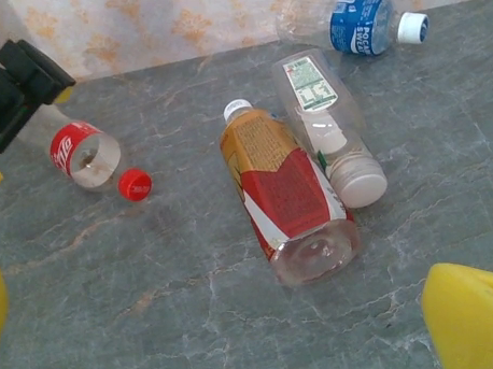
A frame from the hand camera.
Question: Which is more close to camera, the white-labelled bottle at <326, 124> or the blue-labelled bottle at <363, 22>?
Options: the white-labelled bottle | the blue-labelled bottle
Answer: the white-labelled bottle

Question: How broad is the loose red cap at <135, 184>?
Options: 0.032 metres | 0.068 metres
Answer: 0.032 metres

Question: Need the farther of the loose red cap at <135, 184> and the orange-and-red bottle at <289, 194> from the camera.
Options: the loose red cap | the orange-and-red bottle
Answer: the loose red cap

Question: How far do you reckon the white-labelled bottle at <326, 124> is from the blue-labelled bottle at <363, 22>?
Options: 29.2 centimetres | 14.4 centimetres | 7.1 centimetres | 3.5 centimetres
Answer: 14.4 centimetres

